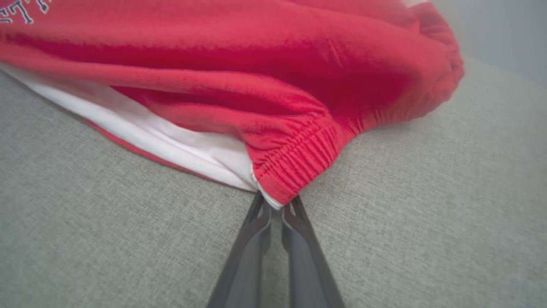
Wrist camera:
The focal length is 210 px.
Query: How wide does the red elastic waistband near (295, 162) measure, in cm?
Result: 1.9 cm
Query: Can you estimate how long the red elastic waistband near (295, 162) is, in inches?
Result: 1.7 in
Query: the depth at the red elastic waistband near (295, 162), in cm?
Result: 8.9 cm
